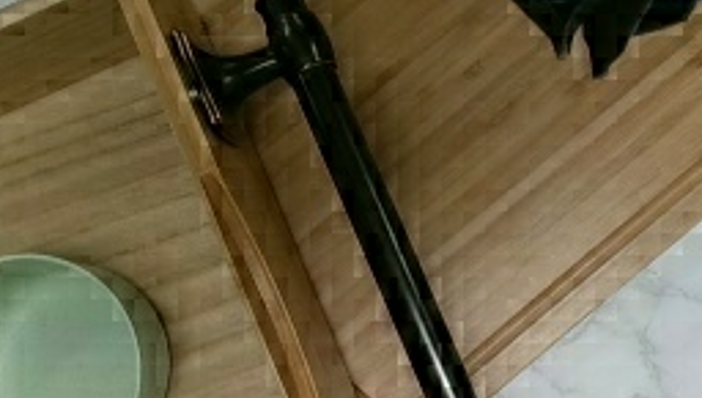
[request] Give me the depth of the surface at <593, 177>.
[reply] The depth is 0.447 m.
[request] From this vantage point, how far off is the black bar handle seen at <377, 223>?
[reply] It's roughly 0.384 m from the lens.
[request] how far away is the cutting board seen at <651, 141> from the camera in this shot
[reply] About 0.444 m.
[request] More than 0.29 m between the camera and the surface at <563, 391>?
[reply] Yes.
